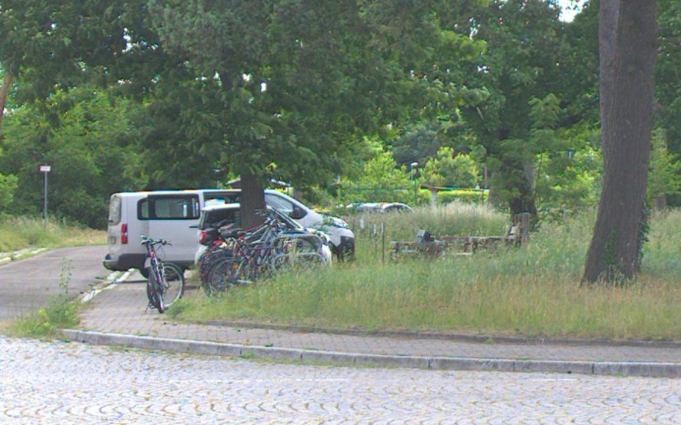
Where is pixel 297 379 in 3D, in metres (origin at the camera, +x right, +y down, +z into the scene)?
(-0.37, 1.43, 22.64)

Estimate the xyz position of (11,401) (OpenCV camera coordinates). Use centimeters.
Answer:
(-248, 142, 1992)

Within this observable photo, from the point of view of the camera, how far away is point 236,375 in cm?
2332

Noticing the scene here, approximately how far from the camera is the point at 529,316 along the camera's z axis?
91.2 feet

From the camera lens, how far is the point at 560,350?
26.1 m

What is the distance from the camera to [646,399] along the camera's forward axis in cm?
1947

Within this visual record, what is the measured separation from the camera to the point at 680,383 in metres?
21.9

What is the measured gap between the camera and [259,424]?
17.7 meters

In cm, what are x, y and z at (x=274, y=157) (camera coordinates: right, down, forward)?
(-115, -95, 4554)

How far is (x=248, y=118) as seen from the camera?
149 feet

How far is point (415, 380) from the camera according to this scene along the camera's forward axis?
882 inches

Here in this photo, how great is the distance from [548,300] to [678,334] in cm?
518

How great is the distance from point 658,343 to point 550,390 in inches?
207

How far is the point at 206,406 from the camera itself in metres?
19.0
